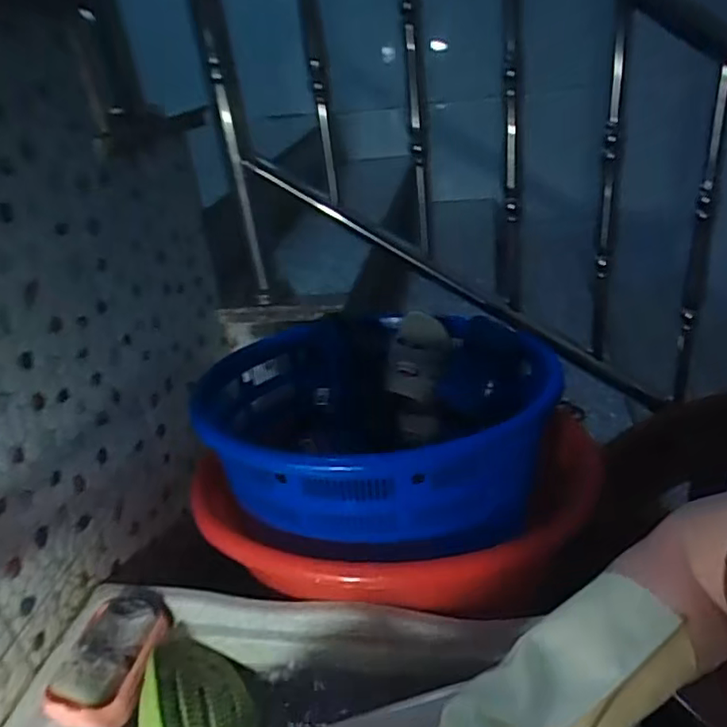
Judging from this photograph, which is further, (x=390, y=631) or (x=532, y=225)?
(x=532, y=225)

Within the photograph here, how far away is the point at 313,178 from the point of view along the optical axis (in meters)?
1.44

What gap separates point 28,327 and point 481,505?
502 millimetres

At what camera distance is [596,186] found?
137.1 centimetres

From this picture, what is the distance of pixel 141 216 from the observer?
79.7 cm

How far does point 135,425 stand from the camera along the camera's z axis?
78.6 centimetres

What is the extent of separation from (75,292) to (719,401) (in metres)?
0.94

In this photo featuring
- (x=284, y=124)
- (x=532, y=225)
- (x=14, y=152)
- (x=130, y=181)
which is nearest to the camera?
(x=14, y=152)

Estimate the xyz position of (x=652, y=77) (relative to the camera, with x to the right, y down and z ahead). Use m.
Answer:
(0.458, -0.453, 0.962)

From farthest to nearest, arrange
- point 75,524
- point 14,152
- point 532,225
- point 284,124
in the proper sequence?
point 284,124, point 532,225, point 75,524, point 14,152

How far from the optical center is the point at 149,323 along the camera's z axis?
0.83m

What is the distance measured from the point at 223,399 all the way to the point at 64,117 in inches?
15.86

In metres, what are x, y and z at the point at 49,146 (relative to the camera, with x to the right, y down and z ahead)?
(-0.325, -0.225, 0.628)

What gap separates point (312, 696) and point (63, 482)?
1.150 feet

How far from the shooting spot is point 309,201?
3.136 ft

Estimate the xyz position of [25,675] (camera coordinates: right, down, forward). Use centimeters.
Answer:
(-33.5, 30.9, 60.3)

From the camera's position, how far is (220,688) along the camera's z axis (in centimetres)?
63.3

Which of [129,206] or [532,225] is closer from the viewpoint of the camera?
[129,206]

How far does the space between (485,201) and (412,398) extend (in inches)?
47.45

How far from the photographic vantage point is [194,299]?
961 millimetres

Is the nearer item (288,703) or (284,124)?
(288,703)

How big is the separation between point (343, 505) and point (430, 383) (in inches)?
12.93

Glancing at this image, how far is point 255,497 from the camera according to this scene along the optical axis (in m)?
0.68
